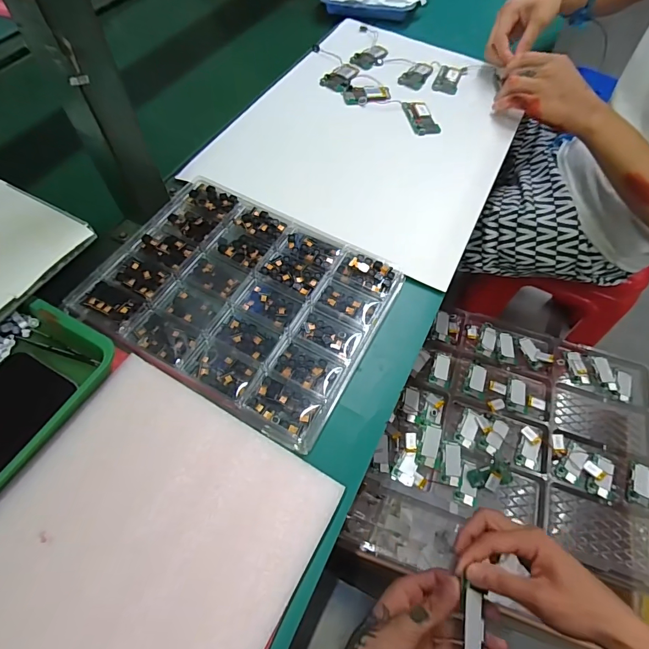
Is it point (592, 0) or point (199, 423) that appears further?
point (592, 0)

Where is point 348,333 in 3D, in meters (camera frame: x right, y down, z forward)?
(0.023, 0.009, 0.390)

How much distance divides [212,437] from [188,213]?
0.830 ft

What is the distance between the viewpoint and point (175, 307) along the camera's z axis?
38.9 cm

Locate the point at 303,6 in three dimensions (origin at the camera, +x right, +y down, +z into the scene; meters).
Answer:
(-0.039, -0.592, 0.742)

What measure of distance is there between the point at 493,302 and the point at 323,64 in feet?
2.09

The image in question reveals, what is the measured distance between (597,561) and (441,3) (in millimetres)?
998

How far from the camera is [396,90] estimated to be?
61.5 centimetres

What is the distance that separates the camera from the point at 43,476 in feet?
0.96

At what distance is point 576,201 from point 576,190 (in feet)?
0.07

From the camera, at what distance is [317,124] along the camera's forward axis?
56.6 centimetres

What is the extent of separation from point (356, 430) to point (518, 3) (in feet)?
2.14

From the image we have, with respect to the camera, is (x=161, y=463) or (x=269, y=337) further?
(x=269, y=337)

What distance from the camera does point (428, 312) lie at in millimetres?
417

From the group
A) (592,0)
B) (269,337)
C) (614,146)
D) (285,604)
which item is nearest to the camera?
(285,604)

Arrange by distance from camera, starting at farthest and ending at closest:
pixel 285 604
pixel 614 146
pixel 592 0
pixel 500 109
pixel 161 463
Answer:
pixel 592 0 > pixel 500 109 > pixel 614 146 > pixel 161 463 > pixel 285 604

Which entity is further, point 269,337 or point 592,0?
point 592,0

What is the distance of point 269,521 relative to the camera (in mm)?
296

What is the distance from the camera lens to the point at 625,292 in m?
0.82

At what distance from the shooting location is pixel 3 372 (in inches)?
13.31

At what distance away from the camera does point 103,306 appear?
1.218ft

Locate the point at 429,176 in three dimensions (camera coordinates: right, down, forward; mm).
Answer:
(141, -198, 535)

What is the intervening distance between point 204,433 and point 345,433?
4.66 inches
